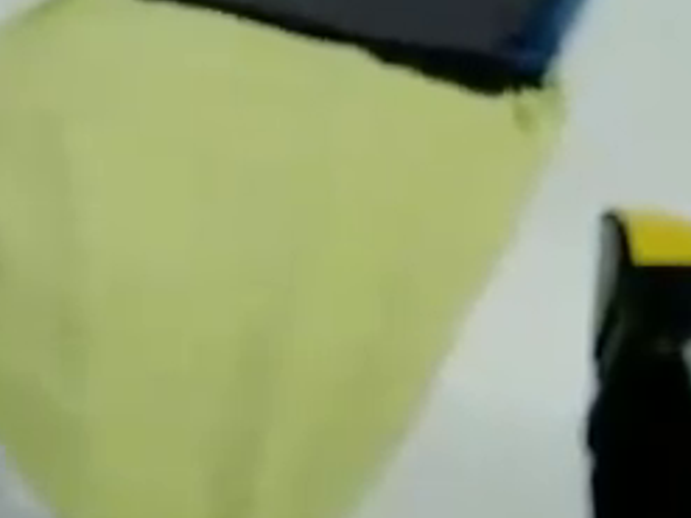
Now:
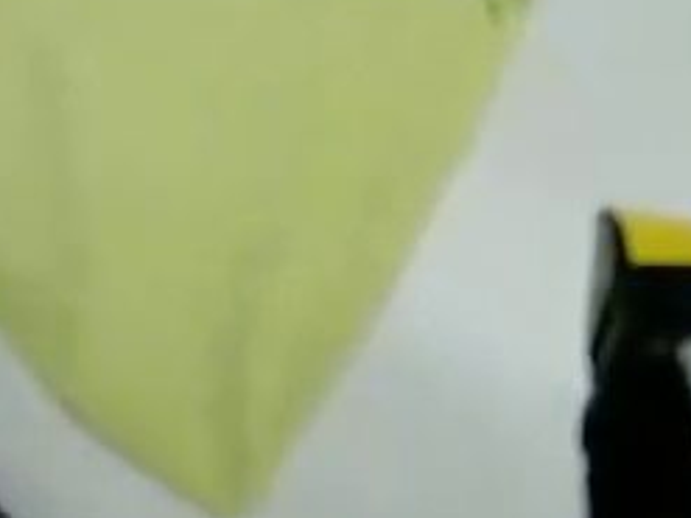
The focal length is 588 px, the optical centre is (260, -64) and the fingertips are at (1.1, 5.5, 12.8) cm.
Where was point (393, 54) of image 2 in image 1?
[417, 169]
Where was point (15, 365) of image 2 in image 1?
[10, 477]
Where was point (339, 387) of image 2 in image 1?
[350, 512]
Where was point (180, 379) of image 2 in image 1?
[183, 495]
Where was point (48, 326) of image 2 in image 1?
[47, 435]
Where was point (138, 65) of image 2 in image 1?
[147, 174]
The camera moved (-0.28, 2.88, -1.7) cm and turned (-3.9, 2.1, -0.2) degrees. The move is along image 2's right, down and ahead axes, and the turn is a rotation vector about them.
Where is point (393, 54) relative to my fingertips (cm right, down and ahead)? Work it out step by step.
Same point in image 1: (417, 169)
Lens distortion: too large to triangulate
Depth ~ 24.8 cm
Right of the camera ~ 5.8 cm
Down from the camera ~ 5.1 cm
From the fingertips = (right, down, depth) - fingertips = (5.8, 5.1, 24.8) - (1.1, 5.5, 12.8) = (4.7, -0.4, 12.0) cm
Is that point where the fingertips would close? no
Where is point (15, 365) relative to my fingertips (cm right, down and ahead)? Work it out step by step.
Same point in image 1: (10, 477)
Lens distortion: too large to triangulate
Depth ~ 15.2 cm
Right of the camera ~ -8.6 cm
Down from the camera ~ 15.0 cm
From the fingertips = (right, down, depth) - fingertips = (-8.6, 15.0, 15.2) - (1.1, 5.5, 12.8) = (-9.7, 9.5, 2.4) cm
Is that point where the fingertips would close? no
